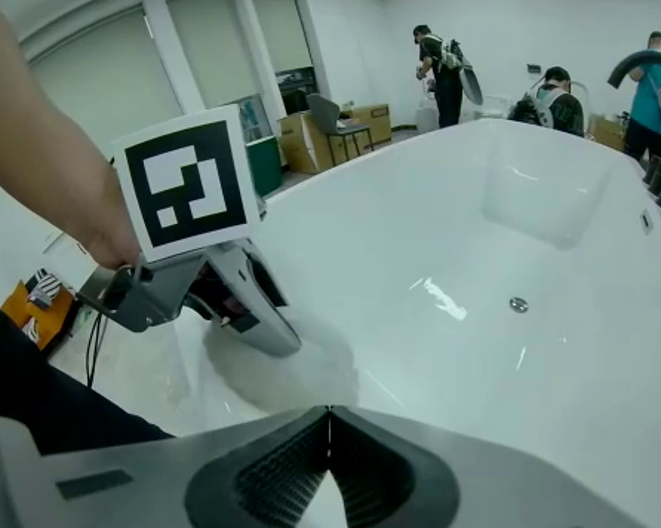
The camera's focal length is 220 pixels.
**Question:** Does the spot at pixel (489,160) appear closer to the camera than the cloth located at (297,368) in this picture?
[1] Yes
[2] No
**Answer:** [2] No

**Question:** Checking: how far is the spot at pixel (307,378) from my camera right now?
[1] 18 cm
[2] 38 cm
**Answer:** [1] 18 cm

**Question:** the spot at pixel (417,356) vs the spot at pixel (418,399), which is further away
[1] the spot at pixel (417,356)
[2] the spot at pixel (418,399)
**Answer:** [1] the spot at pixel (417,356)

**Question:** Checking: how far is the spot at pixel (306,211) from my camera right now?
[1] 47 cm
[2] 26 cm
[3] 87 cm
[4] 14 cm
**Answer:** [1] 47 cm

